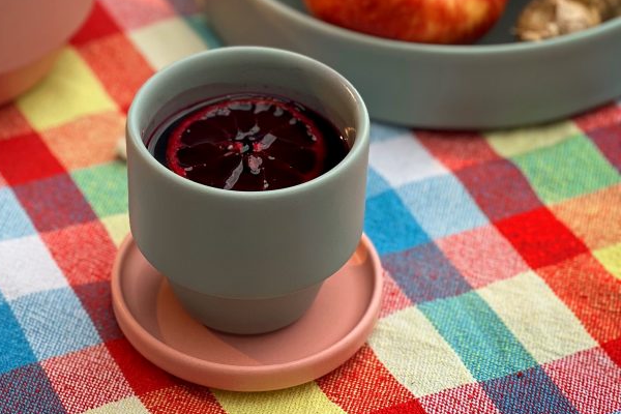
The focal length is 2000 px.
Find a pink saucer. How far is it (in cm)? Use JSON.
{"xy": [247, 352], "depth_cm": 70.6}
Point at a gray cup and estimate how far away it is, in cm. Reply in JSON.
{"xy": [246, 227], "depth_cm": 66.9}
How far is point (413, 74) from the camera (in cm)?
79.8
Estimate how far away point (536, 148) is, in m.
0.807
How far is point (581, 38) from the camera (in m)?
0.801
